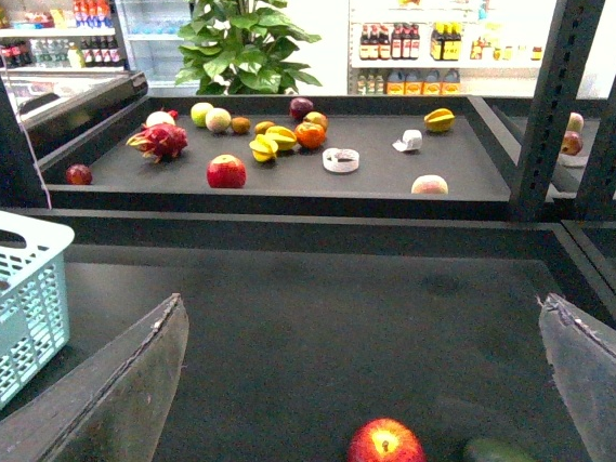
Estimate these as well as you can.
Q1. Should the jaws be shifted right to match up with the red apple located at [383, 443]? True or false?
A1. True

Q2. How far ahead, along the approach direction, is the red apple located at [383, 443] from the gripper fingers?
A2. 19.3 cm

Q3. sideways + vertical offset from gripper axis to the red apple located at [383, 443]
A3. 6.0 cm right / 37.5 cm down

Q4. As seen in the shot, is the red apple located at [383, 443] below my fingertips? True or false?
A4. True

